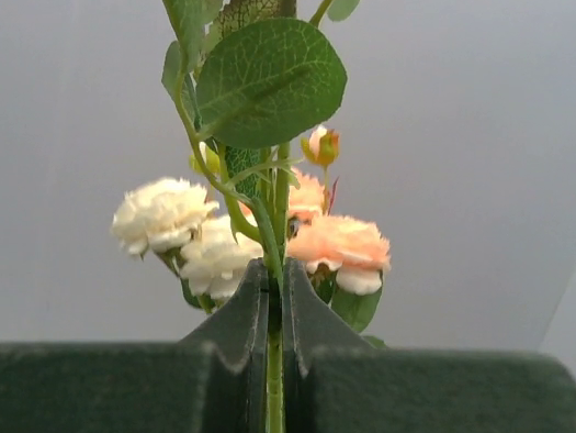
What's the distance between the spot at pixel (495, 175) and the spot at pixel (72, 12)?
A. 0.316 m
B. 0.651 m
B
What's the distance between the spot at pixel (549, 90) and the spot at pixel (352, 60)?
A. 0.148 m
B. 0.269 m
B
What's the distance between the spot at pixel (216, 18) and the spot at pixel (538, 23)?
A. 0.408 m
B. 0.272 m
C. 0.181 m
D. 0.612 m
D
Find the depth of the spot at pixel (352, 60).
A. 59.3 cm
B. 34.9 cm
A
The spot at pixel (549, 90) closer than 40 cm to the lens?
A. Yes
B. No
B
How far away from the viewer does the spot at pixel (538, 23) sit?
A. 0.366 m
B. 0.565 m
B
